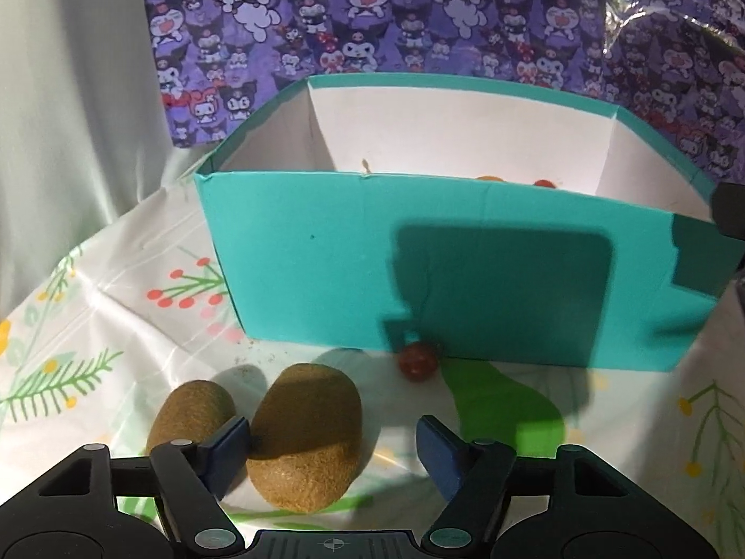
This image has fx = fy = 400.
Can you estimate how wide the small red fruit actually is? Answer in a sentence. -> To grasp the small red fruit, the gripper must open about 2.2 centimeters.
Kindly provide the distance between the teal box seen at (331, 262) and the small red fruit seen at (417, 362). Answer in a sentence. -> Measured point to point, the teal box and the small red fruit are 6.7 centimeters apart.
From where this photo was taken, how far away is the small red fruit? Answer in a sentence. -> The small red fruit appears at a camera distance of 20.0 centimeters.
